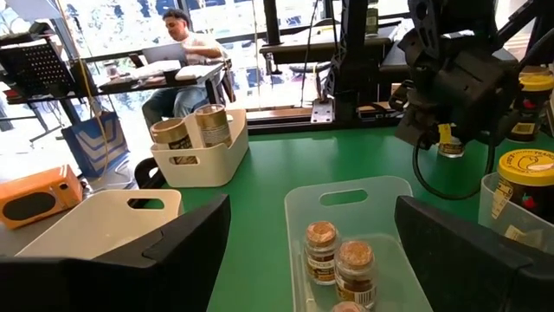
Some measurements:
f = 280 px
Input: Give the depth of the translucent tray near (362, 219) relative to the camera. In millimeters, please. Leave out the unit.
Output: 343
Input: Before grasping the round tan-lidded spice jar near (322, 242), what lateral and vertical alignment move is needed? In millimeters, please.
Output: right: 31 / down: 114
Input: Determine if the end effector, advanced 100 millimetres along its pointing direction, would still be short of the lid near (525, 165). Reply YES or NO.
Output: YES
